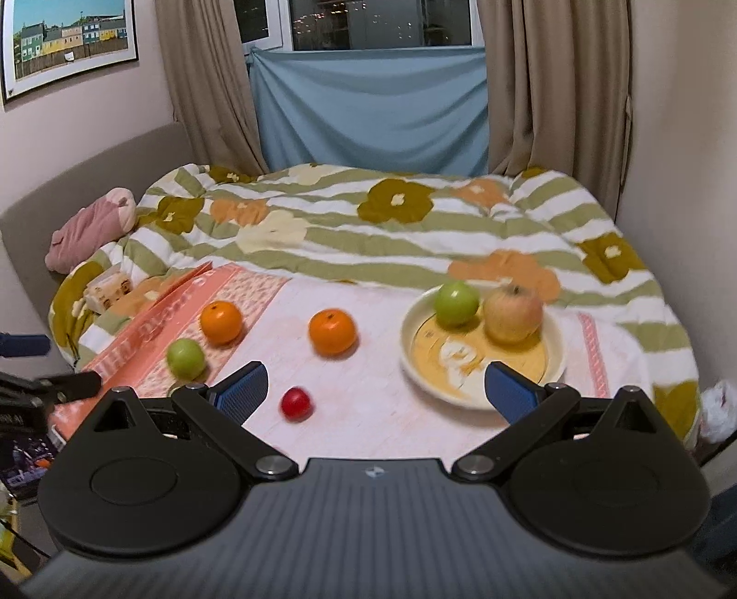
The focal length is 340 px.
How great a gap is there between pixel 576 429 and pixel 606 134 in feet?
5.048

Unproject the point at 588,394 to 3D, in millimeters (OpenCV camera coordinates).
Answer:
(244, 123, 320)

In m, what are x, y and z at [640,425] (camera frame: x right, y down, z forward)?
(0.069, 0.036, 0.063)

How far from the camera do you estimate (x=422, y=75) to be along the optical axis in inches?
52.35

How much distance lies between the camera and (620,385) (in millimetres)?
317

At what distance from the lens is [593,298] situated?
691 mm

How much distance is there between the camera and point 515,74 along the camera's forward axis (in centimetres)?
100.7

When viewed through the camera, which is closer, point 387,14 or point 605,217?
point 605,217

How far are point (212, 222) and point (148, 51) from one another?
43.96 inches

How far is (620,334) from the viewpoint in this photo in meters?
0.373

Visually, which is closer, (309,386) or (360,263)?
(309,386)

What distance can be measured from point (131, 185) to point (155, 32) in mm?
894

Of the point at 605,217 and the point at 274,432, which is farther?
the point at 605,217

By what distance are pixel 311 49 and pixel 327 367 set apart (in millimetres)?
1590

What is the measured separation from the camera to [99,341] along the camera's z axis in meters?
0.679

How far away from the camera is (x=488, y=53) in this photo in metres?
1.057

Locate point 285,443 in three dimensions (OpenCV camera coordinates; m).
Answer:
(-0.088, 0.159, 0.314)

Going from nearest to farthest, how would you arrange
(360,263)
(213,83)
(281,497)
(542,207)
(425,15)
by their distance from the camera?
(281,497) < (360,263) < (542,207) < (425,15) < (213,83)

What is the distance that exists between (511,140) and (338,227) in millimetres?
783

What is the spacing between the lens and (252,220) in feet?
3.676

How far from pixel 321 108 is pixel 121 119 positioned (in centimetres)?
99.1

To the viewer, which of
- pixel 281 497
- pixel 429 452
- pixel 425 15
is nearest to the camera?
pixel 281 497

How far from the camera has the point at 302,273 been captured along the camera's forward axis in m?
0.906
